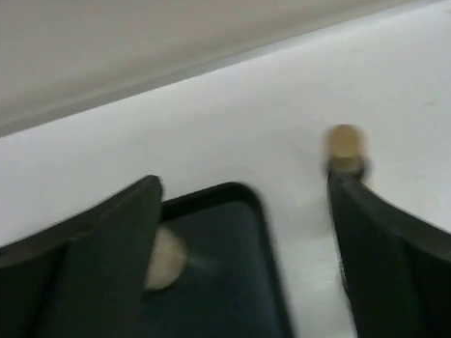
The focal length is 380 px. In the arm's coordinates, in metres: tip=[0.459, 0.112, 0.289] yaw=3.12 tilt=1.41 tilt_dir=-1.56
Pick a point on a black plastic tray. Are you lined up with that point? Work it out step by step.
Black plastic tray: at (224, 312)
Where the gripper would land if lowered straight down: (321, 284)
Gap right in the image ≈ -0.101 m
Gap up in the image ≈ -0.022 m
Image right, in the arm's axes = (cos(yaw), sin(yaw)) = (cos(3.12), sin(3.12)) = (-1.000, 0.022)
Image up, in the arm's axes = (-sin(yaw), cos(yaw)) = (-0.022, -1.000)
Move = gap right * image right + gap up * image up = -0.101 * (-1.000, 0.022) + (-0.022) * (-0.022, -1.000) = (0.101, 0.020) m
New position = tip + move = (0.459, 0.112) + (0.101, 0.020) = (0.560, 0.132) m
Length of the move = sqrt(0.101^2 + 0.020^2) = 0.103 m
Lined up (within 0.02 m)? 0.103 >= 0.02, so no
